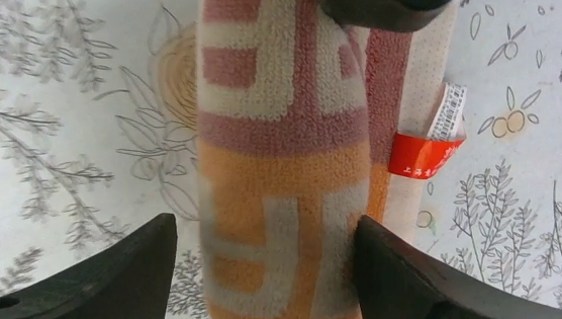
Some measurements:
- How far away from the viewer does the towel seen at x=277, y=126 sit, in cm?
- That's 11.3 cm.
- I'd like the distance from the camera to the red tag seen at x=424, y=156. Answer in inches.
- The camera is 6.4 in from the red tag seen at x=424, y=156.
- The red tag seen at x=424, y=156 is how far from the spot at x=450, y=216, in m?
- Just about 0.055 m.
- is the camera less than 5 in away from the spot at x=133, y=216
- no
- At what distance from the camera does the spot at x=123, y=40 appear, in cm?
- Roughly 15.0 cm from the viewpoint.
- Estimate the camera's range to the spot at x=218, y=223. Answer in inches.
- Roughly 4.9 in from the viewpoint.
